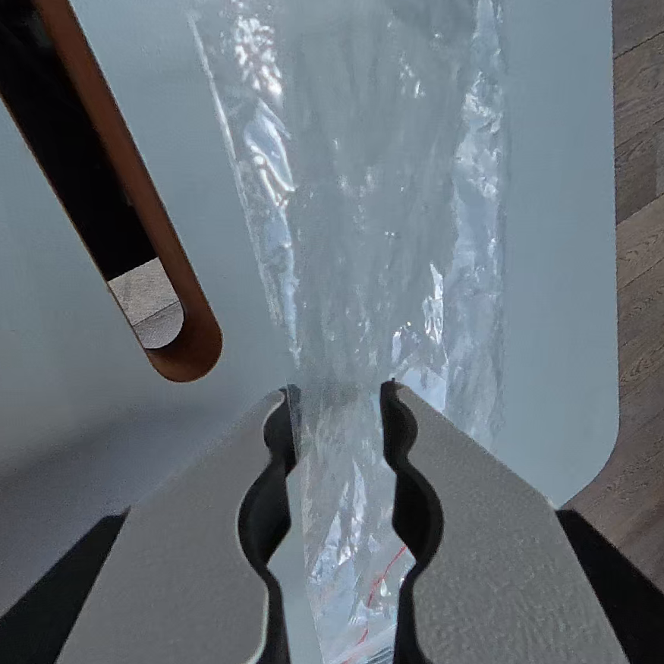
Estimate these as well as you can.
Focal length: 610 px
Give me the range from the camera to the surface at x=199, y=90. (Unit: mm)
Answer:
154 millimetres
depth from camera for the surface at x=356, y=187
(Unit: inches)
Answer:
5.9 inches
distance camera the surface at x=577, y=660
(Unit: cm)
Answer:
6.5 centimetres
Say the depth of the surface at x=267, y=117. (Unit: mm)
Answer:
142 millimetres
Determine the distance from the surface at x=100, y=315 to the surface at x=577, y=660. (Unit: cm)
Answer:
12.9 centimetres
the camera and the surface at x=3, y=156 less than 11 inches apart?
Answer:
Yep
